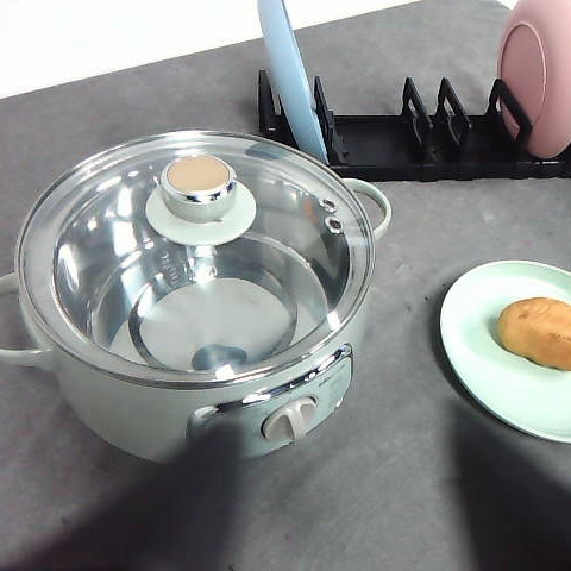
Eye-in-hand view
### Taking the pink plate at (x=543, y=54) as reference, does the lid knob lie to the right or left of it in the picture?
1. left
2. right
1.

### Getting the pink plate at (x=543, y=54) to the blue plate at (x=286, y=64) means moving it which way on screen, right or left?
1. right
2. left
2.

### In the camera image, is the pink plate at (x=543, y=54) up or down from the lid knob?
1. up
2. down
1.

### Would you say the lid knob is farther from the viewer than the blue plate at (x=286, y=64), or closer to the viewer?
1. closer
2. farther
1.

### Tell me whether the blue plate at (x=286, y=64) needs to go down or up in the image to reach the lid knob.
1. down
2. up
1.

